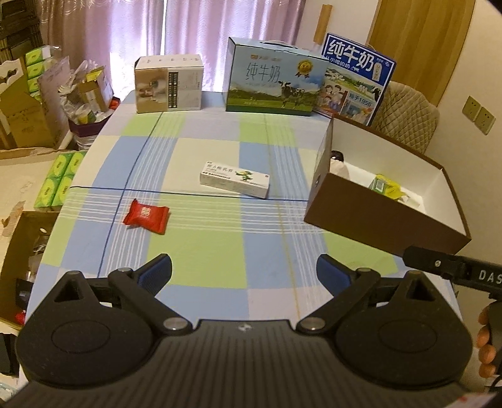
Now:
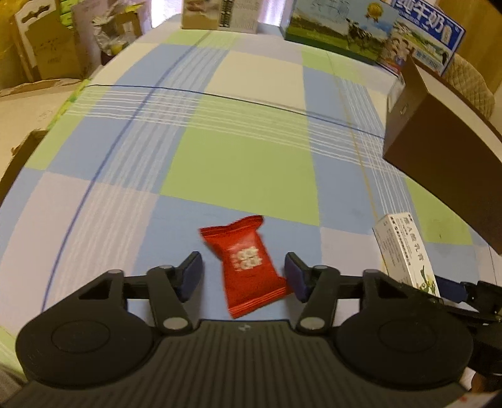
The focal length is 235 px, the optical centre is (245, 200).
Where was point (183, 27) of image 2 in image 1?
[138, 111]
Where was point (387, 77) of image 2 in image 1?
[321, 128]
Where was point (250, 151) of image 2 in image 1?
[197, 241]
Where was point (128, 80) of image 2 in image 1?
[102, 181]
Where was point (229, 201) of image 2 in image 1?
[186, 280]
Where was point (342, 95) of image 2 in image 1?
[273, 166]
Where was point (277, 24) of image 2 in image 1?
[220, 90]
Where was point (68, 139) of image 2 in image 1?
[69, 240]
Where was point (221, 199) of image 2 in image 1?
[181, 279]
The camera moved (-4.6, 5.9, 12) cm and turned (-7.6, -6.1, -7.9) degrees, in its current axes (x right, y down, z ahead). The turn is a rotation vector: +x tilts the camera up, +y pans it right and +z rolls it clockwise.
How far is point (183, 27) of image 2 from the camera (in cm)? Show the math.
Match in image 1: (138, 111)
Lens distortion: too large to triangulate
Depth ≈ 42.9 cm
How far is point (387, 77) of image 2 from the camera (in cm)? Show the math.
Match in image 1: (321, 128)
Lens distortion: too large to triangulate
Depth ≈ 48.9 cm
